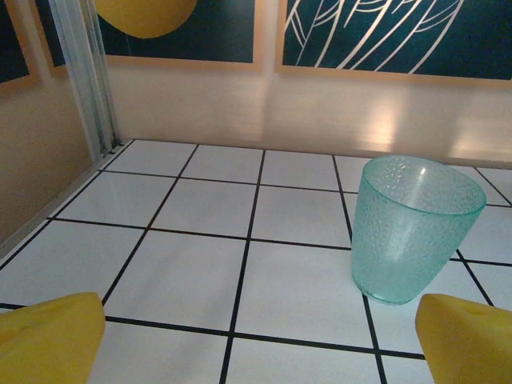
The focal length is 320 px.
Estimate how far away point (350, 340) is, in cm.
21.8
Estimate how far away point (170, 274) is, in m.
0.262
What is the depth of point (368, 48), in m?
0.417
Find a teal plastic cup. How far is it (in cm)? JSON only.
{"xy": [408, 246], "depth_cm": 20.4}
